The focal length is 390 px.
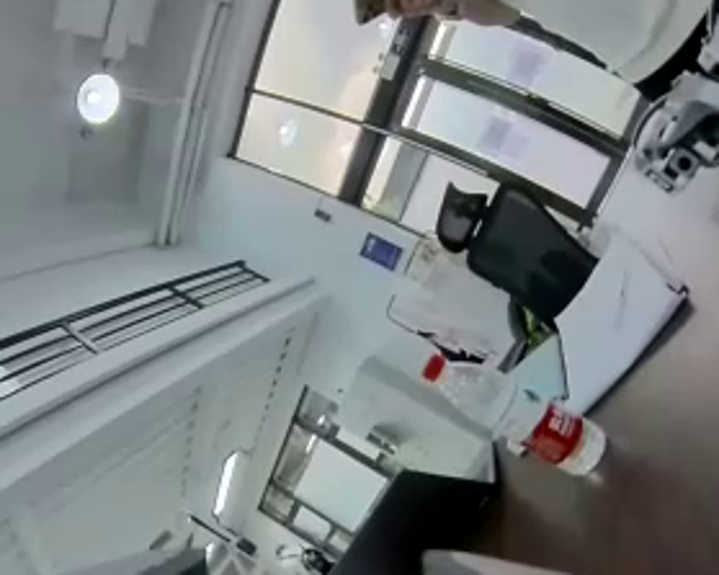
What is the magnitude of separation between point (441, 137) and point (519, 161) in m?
0.838

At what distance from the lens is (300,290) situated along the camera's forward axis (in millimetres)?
4355

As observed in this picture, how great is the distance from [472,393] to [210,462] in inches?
176.18

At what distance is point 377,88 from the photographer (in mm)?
4247

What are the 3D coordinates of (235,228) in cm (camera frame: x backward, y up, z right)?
(-482.9, 78.6, -155.7)

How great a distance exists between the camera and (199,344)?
2.834m

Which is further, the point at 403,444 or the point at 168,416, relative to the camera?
the point at 403,444

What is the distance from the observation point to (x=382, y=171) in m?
4.401

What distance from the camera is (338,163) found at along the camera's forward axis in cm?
453.7

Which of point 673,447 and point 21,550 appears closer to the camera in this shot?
point 673,447

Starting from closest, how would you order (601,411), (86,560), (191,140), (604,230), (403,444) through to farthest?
(601,411) → (86,560) → (604,230) → (403,444) → (191,140)

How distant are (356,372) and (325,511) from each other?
2.767 m

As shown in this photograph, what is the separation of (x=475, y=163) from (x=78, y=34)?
14.664 feet

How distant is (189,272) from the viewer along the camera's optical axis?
4.364 meters

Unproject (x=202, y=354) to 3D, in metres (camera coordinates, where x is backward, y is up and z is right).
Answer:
(-2.732, -0.483, -1.181)

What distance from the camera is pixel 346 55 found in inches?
167.69

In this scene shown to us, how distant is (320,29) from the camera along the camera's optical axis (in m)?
4.272

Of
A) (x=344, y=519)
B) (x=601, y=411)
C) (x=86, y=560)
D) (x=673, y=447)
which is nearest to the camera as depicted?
(x=673, y=447)

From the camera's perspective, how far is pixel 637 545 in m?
0.237

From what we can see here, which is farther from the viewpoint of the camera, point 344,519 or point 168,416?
point 344,519

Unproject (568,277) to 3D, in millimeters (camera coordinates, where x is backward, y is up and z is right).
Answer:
(-1341, 55, 750)

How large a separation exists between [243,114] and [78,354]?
11.977ft

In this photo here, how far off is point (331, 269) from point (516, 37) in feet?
10.382
